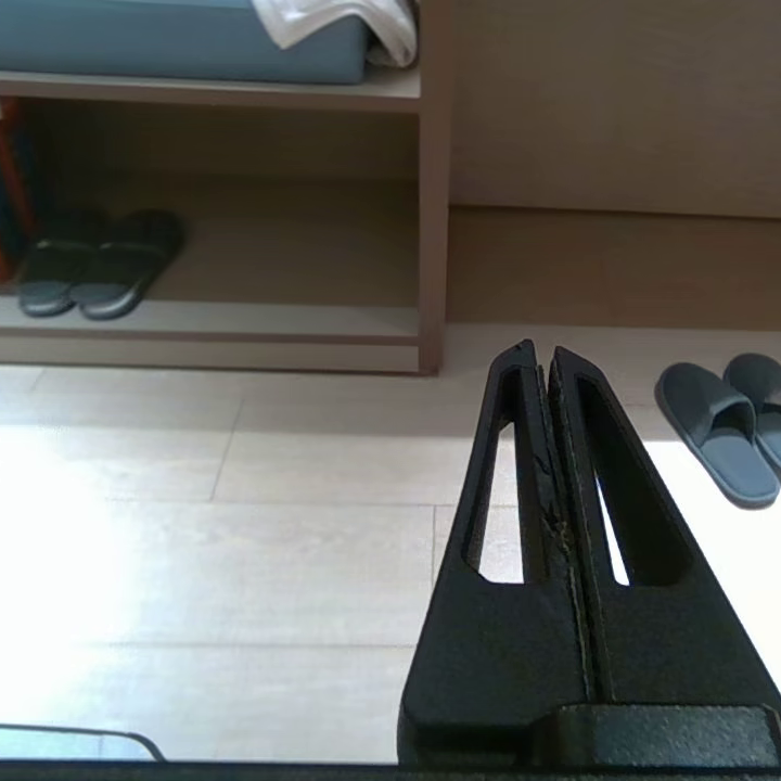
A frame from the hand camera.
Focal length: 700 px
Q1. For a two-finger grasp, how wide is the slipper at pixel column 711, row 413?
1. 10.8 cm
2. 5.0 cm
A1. 1.

